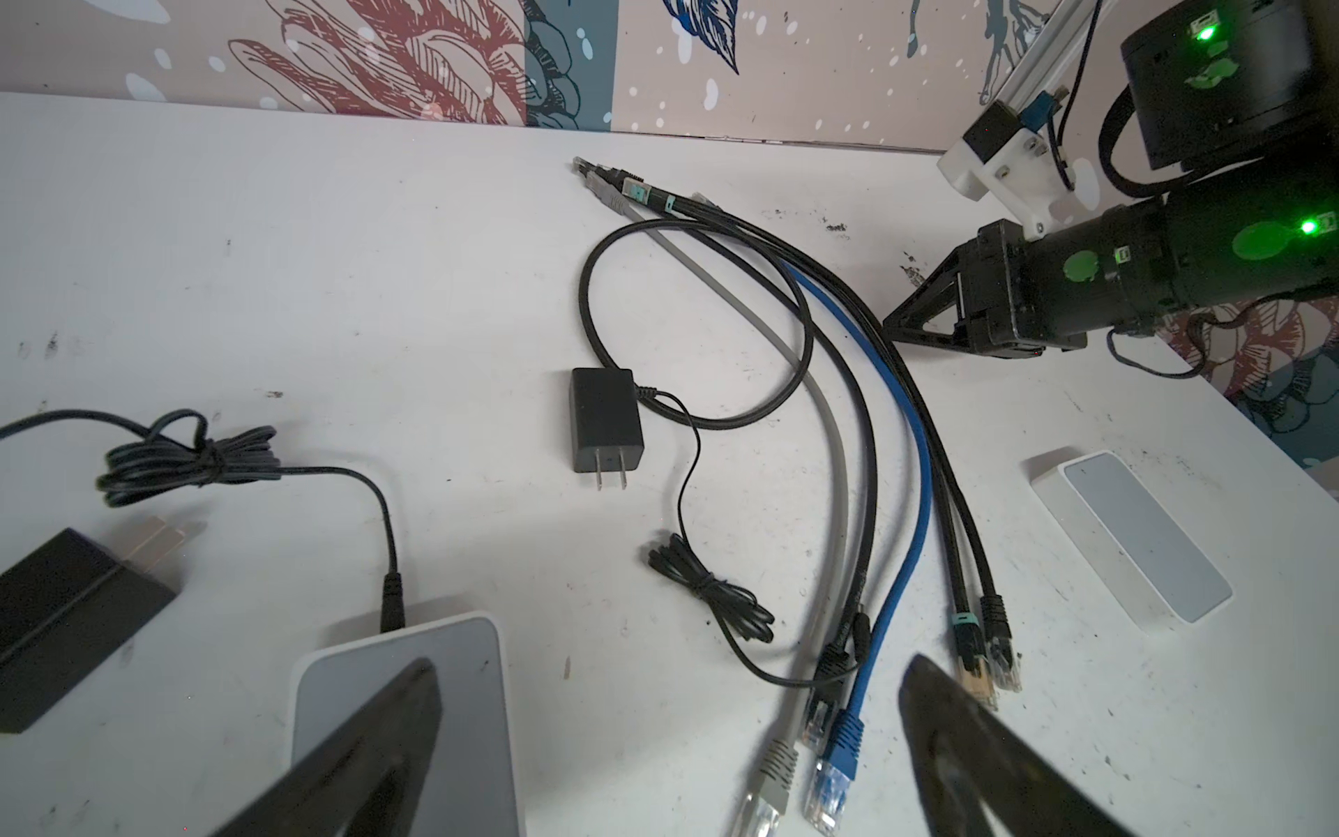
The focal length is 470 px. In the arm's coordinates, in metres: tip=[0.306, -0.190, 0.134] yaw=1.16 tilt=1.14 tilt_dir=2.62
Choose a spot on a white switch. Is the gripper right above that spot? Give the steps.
White switch: pixel (464, 696)
Spot straight below the gripper: (588, 743)
Error right in the image: about -0.048 m
Error up in the image: about 0.011 m
Image right, in the arm's axes = (cos(yaw), sin(yaw)) = (cos(1.16), sin(1.16)) = (0.399, 0.917)
Image up, in the arm's axes = (-sin(yaw), cos(yaw)) = (-0.917, 0.399)
Move = error right * image right + error up * image up = -0.048 * (0.399, 0.917) + 0.011 * (-0.917, 0.399) = (-0.029, -0.040) m
New position = tip + move = (0.306, -0.190) + (-0.029, -0.040) = (0.277, -0.230) m
Length of the move = sqrt((-0.029)^2 + (-0.040)^2) = 0.049 m
Lined up (within 0.02 m)? 0.049 >= 0.02, so no
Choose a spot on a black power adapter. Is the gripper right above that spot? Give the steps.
Black power adapter: pixel (607, 420)
Spot straight below the gripper: (588, 743)
Error right in the image: about -0.005 m (measured in the arm's xy plane; from this camera angle, the point appears right of the landing spot)
Error up in the image: about 0.130 m
Image right, in the arm's axes = (cos(yaw), sin(yaw)) = (cos(1.16), sin(1.16)) = (0.399, 0.917)
Image up, in the arm's axes = (-sin(yaw), cos(yaw)) = (-0.917, 0.399)
Move = error right * image right + error up * image up = -0.005 * (0.399, 0.917) + 0.130 * (-0.917, 0.399) = (-0.121, 0.047) m
New position = tip + move = (0.306, -0.190) + (-0.121, 0.047) = (0.185, -0.143) m
Length of the move = sqrt((-0.121)^2 + 0.047^2) = 0.130 m
Lined up (within 0.02 m)? 0.130 >= 0.02, so no
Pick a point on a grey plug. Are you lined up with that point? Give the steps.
Grey plug: pixel (764, 790)
Spot straight below the gripper: (588, 743)
Error right in the image: about 0.071 m
Error up in the image: about -0.015 m
Image right, in the arm's axes = (cos(yaw), sin(yaw)) = (cos(1.16), sin(1.16)) = (0.399, 0.917)
Image up, in the arm's axes = (-sin(yaw), cos(yaw)) = (-0.917, 0.399)
Move = error right * image right + error up * image up = 0.071 * (0.399, 0.917) + (-0.015) * (-0.917, 0.399) = (0.042, 0.059) m
New position = tip + move = (0.306, -0.190) + (0.042, 0.059) = (0.348, -0.131) m
Length of the move = sqrt(0.042^2 + 0.059^2) = 0.072 m
Lined up (within 0.02 m)? 0.072 >= 0.02, so no
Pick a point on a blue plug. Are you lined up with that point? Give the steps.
Blue plug: pixel (830, 787)
Spot straight below the gripper: (588, 743)
Error right in the image: about 0.101 m
Error up in the image: about -0.014 m
Image right, in the arm's axes = (cos(yaw), sin(yaw)) = (cos(1.16), sin(1.16)) = (0.399, 0.917)
Image up, in the arm's axes = (-sin(yaw), cos(yaw)) = (-0.917, 0.399)
Move = error right * image right + error up * image up = 0.101 * (0.399, 0.917) + (-0.014) * (-0.917, 0.399) = (0.053, 0.087) m
New position = tip + move = (0.306, -0.190) + (0.053, 0.087) = (0.359, -0.103) m
Length of the move = sqrt(0.053^2 + 0.087^2) = 0.102 m
Lined up (within 0.02 m)? 0.102 >= 0.02, so no
